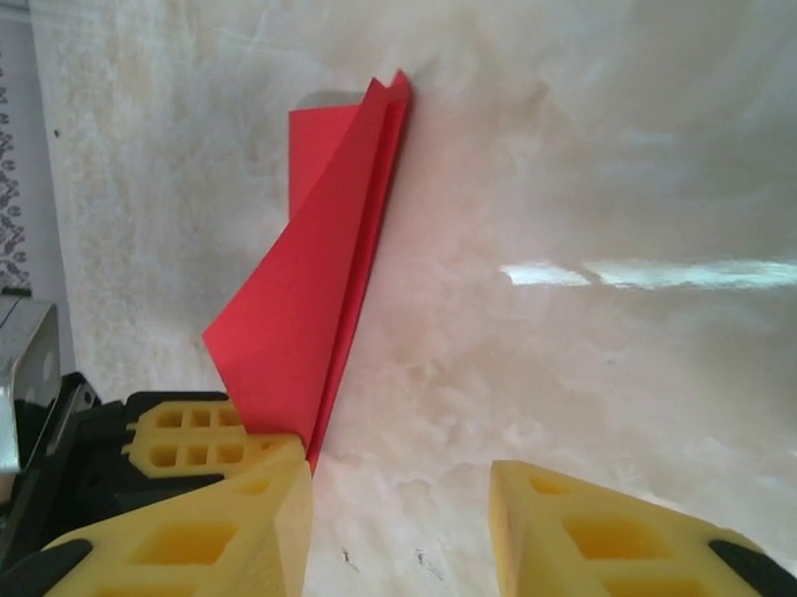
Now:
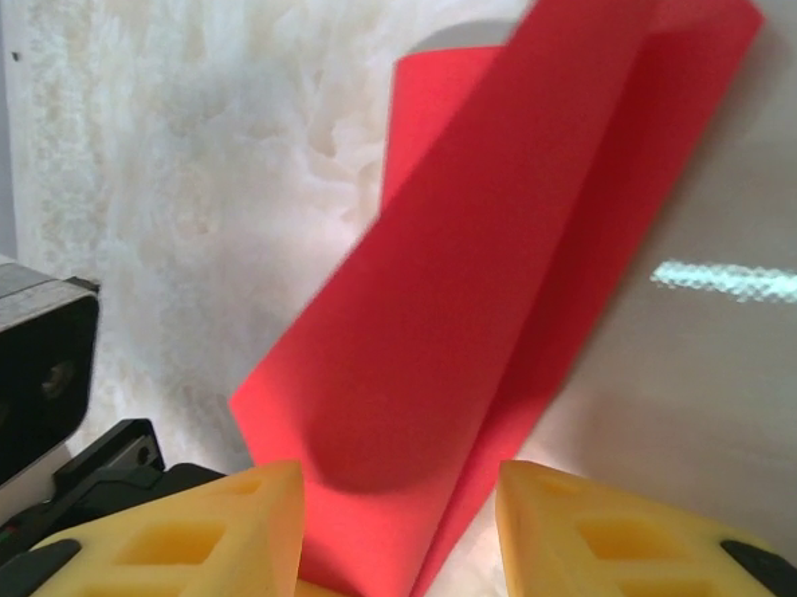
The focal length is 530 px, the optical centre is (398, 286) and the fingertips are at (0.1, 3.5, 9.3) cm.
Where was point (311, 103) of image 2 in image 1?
[244, 134]
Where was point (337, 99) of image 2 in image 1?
[256, 129]
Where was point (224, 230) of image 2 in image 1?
[207, 225]
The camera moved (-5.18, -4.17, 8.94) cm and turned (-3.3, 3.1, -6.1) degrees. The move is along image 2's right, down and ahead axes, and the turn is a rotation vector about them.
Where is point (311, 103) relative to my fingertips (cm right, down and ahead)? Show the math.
Same point in image 1: (244, 134)
Lens distortion: small
Without the rotation = (244, 134) rotated by (3.3, -3.1, 6.1) degrees = (229, 80)
Parallax in x = 229 - 311 = -82 px
Pixels from centre = 229 - 398 = -169 px
Depth = (focal length × move right - pixels from centre × move ahead) / parallax = (530 × (-5.18) - (-169) × 8.94) / (-82) = (-2745.4 - (-1510.86)) / (-82) = -1234.54 / (-82) = 15.1 cm
Right of the camera = (x - centre x) × depth / focal length = (311 - 398) × 15.1 / 530 = -2.5 cm
Down from the camera = (y - centre y) × depth / focal length = (103 - 286) × 15.1 / 530 = -5.2 cm
Offset = (right, down, depth) - fingertips = (-2.5, -5.2, 15.1) - (0.1, 3.5, 9.3) = (-2.6, -8.7, 5.8) cm
Between the fingers? no
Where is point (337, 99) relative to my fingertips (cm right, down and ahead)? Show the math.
Same point in image 1: (256, 129)
Lens distortion: small
Without the rotation = (256, 129) rotated by (3.3, -3.1, 6.1) degrees = (242, 76)
Parallax in x = 242 - 337 = -95 px
Pixels from centre = 242 - 398 = -156 px
Depth = (focal length × move right - pixels from centre × move ahead) / parallax = (530 × (-5.18) - (-156) × 8.94) / (-95) = (-2745.4 - (-1394.64)) / (-95) = -1350.76 / (-95) = 14.2 cm
Right of the camera = (x - centre x) × depth / focal length = (337 - 398) × 14.2 / 530 = -1.6 cm
Down from the camera = (y - centre y) × depth / focal length = (99 - 286) × 14.2 / 530 = -5.0 cm
Offset = (right, down, depth) - fingertips = (-1.6, -5.0, 14.2) - (0.1, 3.5, 9.3) = (-1.7, -8.5, 4.9) cm
Between the fingers? no
